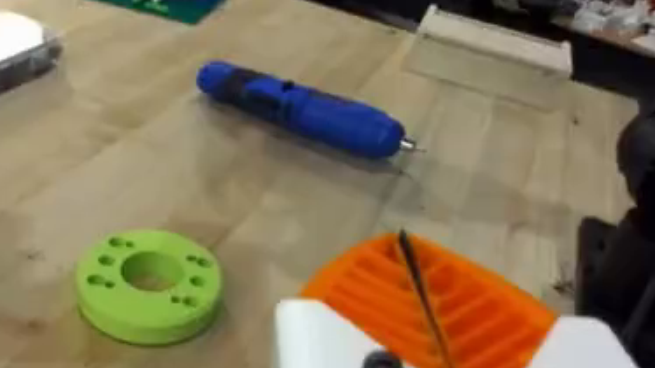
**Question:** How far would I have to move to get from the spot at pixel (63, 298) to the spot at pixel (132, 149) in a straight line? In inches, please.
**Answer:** It comes to 7.2in.

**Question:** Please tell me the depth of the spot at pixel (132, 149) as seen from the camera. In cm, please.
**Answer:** About 51.4cm.

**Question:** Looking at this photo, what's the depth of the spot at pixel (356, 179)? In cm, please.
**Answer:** The spot at pixel (356, 179) sits about 55.1cm away.

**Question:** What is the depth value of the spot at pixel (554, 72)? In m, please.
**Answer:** Roughly 0.777m.

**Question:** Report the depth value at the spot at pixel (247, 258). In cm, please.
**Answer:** 42.9cm.

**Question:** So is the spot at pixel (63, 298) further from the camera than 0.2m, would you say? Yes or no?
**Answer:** yes

